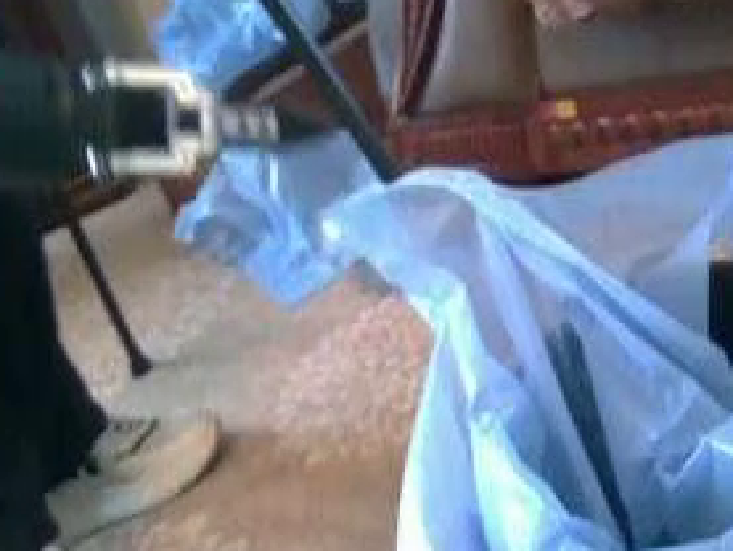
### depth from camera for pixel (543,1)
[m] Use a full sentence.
Pixel (543,1) appears at a camera distance of 1.060 metres.

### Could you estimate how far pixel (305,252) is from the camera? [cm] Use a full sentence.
Pixel (305,252) lies at roughly 154.1 centimetres from the camera.

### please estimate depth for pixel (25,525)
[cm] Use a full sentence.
The distance between the lens and pixel (25,525) is 93.2 centimetres.

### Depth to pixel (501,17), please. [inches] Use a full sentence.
Pixel (501,17) sits 46.6 inches from the camera.

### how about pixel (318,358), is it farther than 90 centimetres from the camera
Yep.

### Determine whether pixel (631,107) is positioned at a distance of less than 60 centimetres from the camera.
Nope.

